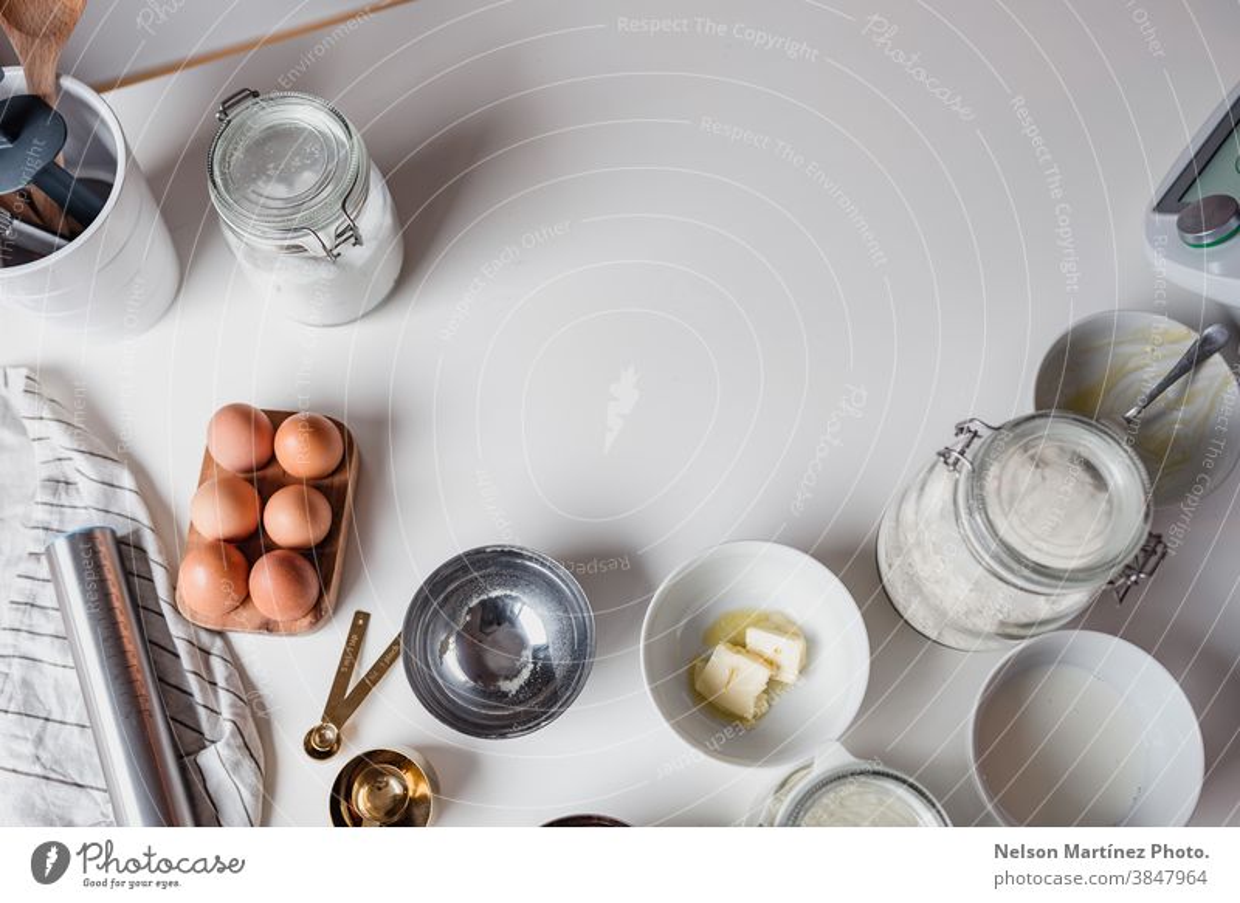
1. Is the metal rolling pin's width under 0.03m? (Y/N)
N
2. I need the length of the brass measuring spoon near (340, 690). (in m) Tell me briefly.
Along its longest axis, the brass measuring spoon near (340, 690) measures 0.098m.
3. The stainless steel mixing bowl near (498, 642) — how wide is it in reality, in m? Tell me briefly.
The stainless steel mixing bowl near (498, 642) is approximately 0.122m in width.
